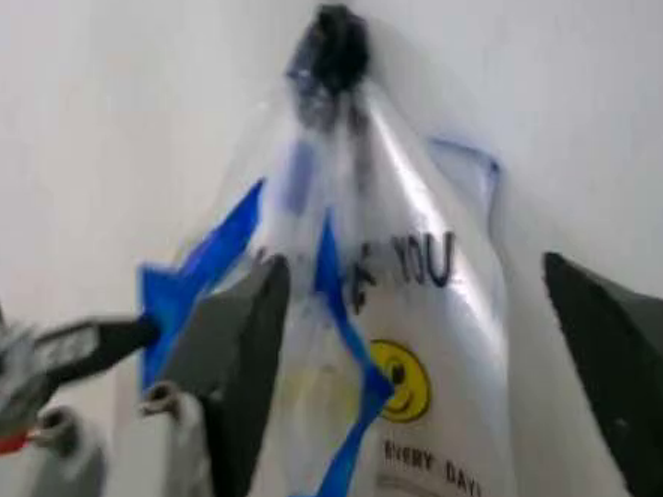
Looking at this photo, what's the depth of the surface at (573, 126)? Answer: 14.4 inches
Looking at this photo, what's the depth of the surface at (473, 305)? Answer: 12.8 inches
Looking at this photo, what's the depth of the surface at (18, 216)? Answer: 31.5 inches
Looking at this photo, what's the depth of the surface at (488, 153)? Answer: 15.8 inches
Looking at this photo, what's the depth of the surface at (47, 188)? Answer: 29.3 inches
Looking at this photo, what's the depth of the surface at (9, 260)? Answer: 33.3 inches
